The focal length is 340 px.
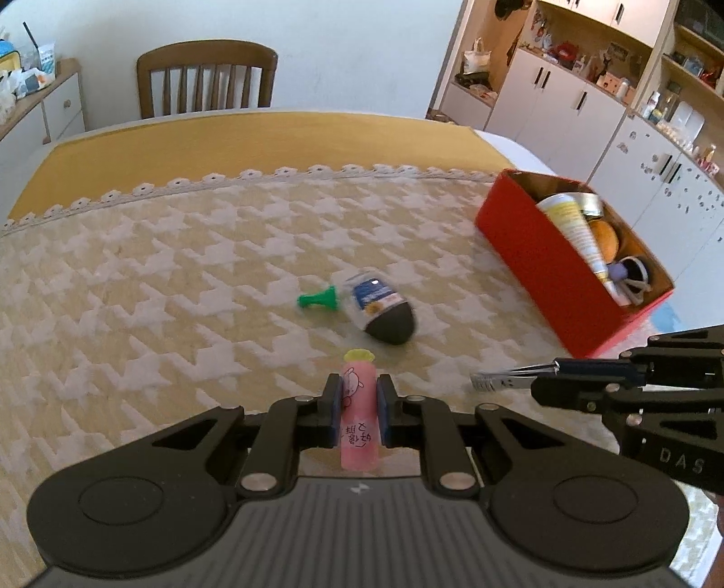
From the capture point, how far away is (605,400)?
112mm

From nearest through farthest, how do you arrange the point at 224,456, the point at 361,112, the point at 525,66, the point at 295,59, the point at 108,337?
the point at 224,456, the point at 108,337, the point at 361,112, the point at 295,59, the point at 525,66

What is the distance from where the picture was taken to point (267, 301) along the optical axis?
0.21 metres

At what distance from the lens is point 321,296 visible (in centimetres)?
21.2

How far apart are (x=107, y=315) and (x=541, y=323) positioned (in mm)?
325

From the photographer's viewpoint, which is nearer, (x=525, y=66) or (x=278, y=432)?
(x=278, y=432)

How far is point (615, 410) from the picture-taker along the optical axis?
0.10 metres

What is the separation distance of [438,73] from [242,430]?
1422 millimetres

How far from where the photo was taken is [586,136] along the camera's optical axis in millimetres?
1562

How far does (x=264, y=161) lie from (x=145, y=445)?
31.2 centimetres

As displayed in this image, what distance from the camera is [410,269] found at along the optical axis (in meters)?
0.26

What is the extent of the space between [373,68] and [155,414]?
4.098ft

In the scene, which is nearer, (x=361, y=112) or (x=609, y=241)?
(x=609, y=241)

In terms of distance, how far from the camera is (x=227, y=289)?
211 mm

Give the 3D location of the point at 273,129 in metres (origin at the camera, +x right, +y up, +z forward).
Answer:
(-0.103, 0.213, 0.369)

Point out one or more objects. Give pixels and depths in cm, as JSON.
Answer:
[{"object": "green peg", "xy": [319, 300], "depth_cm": 21.2}, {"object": "pink tube", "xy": [359, 421], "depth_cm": 13.8}, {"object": "tablecloth", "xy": [181, 281], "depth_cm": 20.6}]

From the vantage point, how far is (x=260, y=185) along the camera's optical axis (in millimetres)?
288

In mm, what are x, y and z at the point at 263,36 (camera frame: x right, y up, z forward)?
(-293, 825, 779)
